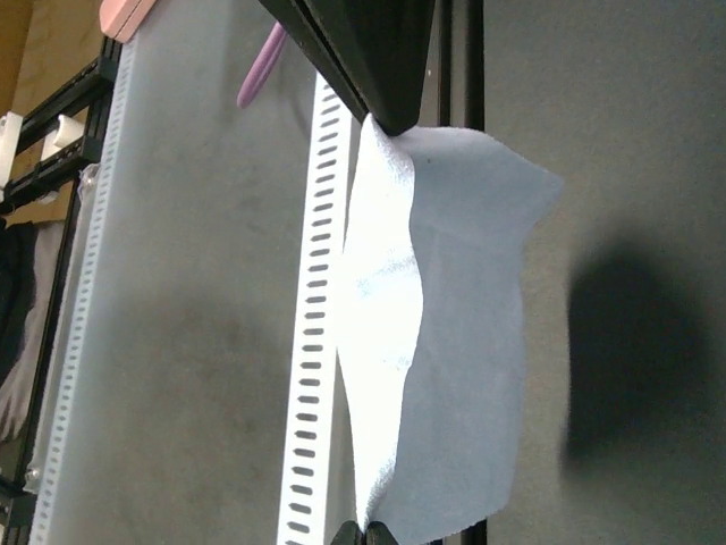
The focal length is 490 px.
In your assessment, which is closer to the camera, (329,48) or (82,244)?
(329,48)

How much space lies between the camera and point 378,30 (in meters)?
0.10

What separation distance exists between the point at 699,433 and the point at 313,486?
0.20 metres

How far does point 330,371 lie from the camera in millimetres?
311

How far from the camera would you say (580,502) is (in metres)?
0.21

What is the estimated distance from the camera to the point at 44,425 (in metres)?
0.55

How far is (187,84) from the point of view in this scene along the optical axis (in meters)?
0.51

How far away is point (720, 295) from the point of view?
0.20 meters

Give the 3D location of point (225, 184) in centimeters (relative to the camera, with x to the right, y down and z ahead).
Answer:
(-12.1, -7.7, 42.9)

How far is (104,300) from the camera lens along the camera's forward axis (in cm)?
52.3

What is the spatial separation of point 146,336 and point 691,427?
0.42m

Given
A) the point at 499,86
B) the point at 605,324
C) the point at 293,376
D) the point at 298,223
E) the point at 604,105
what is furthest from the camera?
the point at 298,223

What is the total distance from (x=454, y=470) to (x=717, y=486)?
0.13 meters

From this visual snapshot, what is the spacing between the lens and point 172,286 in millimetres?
445

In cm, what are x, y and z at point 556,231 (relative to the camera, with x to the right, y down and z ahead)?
(9.6, -2.1, 24.5)

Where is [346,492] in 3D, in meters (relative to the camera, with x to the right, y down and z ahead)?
(-0.010, 0.128, 0.285)

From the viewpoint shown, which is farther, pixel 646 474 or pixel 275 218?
pixel 275 218

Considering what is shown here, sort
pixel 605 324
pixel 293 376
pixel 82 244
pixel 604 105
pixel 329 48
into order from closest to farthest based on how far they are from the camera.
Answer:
pixel 329 48 < pixel 605 324 < pixel 604 105 < pixel 293 376 < pixel 82 244

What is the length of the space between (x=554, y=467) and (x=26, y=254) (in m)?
0.86

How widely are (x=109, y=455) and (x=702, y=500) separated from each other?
46.0 cm

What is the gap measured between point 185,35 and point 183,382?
38.4 cm

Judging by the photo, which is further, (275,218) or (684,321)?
(275,218)

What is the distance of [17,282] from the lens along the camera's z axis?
2.529 feet
